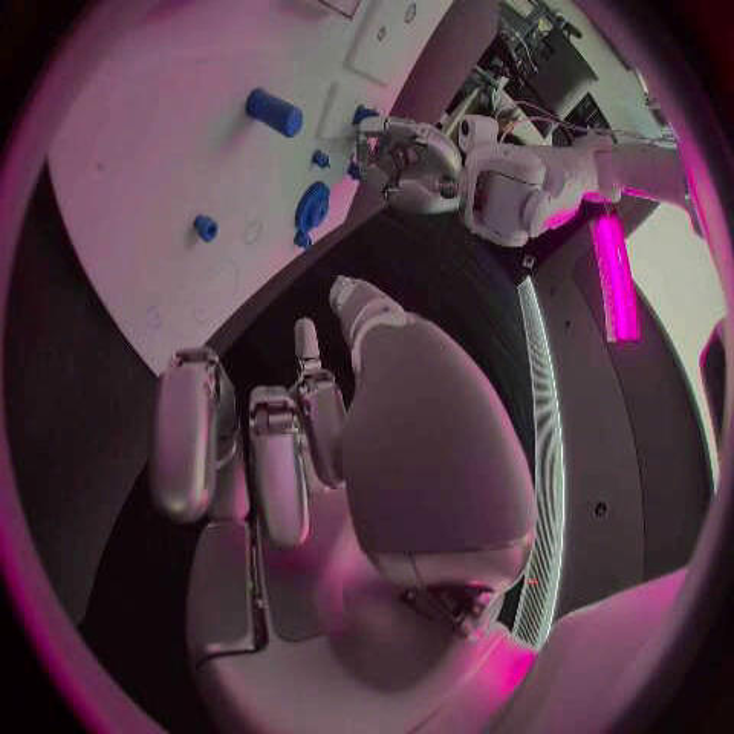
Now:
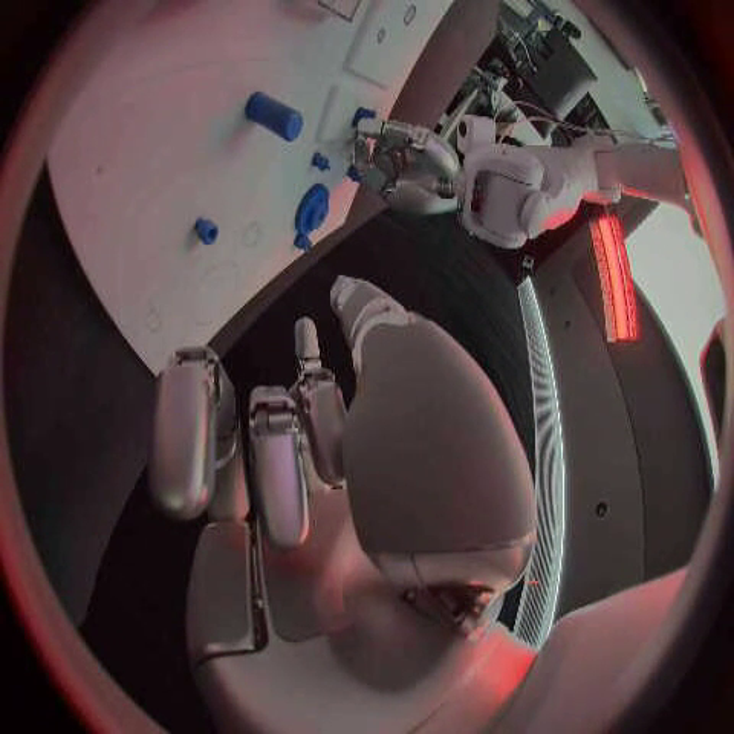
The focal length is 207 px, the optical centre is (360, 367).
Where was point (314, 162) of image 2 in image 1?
[314, 160]
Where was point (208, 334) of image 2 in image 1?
[207, 332]
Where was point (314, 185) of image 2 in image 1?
[314, 183]
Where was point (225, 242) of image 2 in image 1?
[225, 239]
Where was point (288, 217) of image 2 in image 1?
[288, 215]
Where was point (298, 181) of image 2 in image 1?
[299, 178]
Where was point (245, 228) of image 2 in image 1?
[245, 226]
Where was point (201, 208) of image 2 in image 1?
[201, 205]
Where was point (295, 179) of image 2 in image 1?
[296, 177]
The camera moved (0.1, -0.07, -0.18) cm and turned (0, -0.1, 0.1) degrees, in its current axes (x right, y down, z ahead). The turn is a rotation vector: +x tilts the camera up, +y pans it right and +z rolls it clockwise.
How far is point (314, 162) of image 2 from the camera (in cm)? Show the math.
Same point in image 1: (314, 160)
Lens distortion: too large to triangulate
Estimated depth ≈ 18.1 cm
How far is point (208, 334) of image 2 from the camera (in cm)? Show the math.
Same point in image 1: (207, 332)
Lens distortion: too large to triangulate
Estimated depth ≈ 19.7 cm
